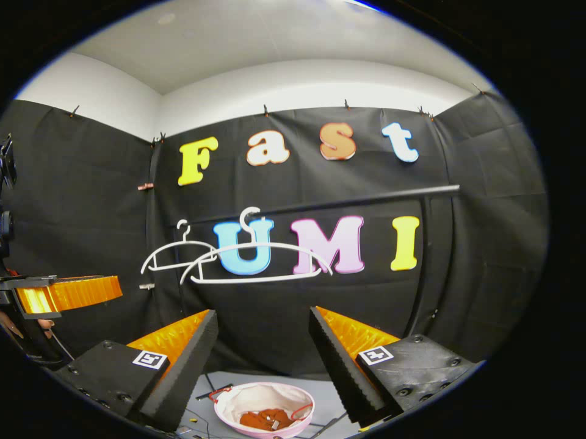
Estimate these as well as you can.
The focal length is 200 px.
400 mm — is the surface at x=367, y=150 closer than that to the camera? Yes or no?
No.
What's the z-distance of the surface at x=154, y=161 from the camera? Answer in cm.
101.1 cm.
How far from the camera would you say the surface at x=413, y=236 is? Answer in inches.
31.9 in.
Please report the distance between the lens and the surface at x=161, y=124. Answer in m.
1.502 m.
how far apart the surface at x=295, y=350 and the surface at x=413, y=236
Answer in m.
0.878 m.
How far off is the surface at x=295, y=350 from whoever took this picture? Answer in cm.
80.6 cm.
